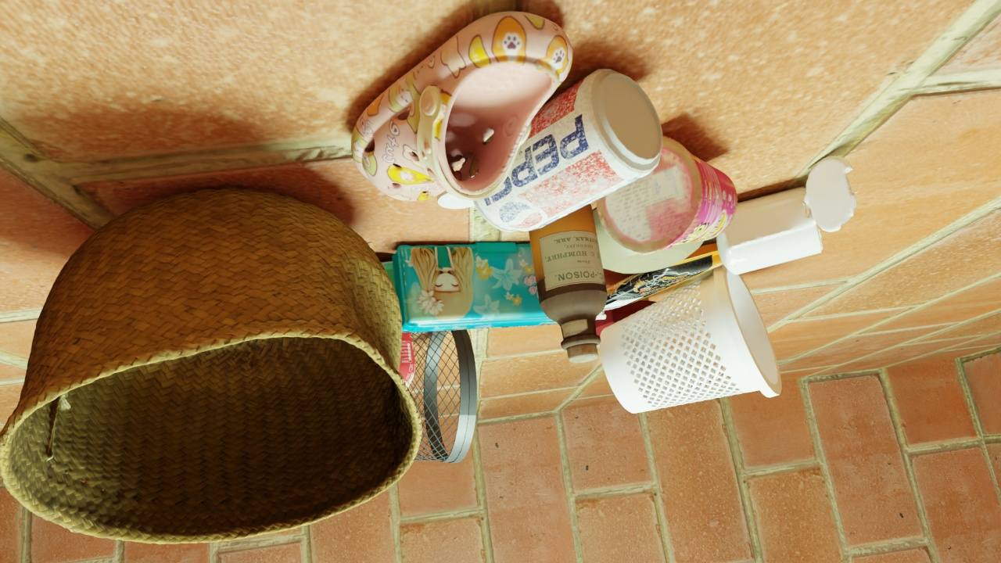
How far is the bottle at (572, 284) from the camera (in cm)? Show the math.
Opposite edges: (559, 219), (583, 361)
Real span across the view ≈ 14.3 cm
Span in the image = √((583 - 559)² + (361 - 219)²) = 144 px
Focal length ≈ 720 px
Depth = focal length · real span / span in the image = 720 · 14.3 / 144 = 71.5 cm
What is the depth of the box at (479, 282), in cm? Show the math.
Opposite edges: (384, 264), (553, 323)
Real span across the view ≈ 20.0 cm
Span in the image = √((553 - 384)² + (323 - 264)²) = 179 px
Depth = focal length · real span / span in the image = 720 · 20.0 / 179 = 80.4 cm
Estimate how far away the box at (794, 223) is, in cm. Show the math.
Opposite edges: (720, 258), (851, 189)
Real span across the view ≈ 15.2 cm
Span in the image = √((851 - 720)² + (258 - 189)²) = 148 px
Depth = focal length · real span / span in the image = 720 · 15.2 / 148 = 73.9 cm
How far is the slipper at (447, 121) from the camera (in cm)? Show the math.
Opposite edges: (376, 188), (565, 32)
Real span across the view ≈ 16.2 cm
Span in the image = √((565 - 376)² + (188 - 32)²) = 245 px
Depth = focal length · real span / span in the image = 720 · 16.2 / 245 = 47.6 cm
